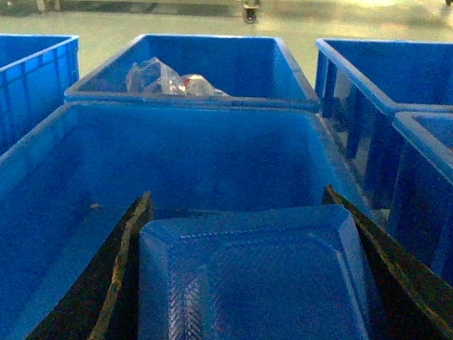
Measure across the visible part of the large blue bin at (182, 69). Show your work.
True span ≈ 34.3 cm
Opposite edges: (100, 66), (303, 74)
Span in pixels = √((303 − 100)² + (74 − 66)²) = 203 px
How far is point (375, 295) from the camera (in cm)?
6.5
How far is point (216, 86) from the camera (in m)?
0.948
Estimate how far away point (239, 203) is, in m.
0.513
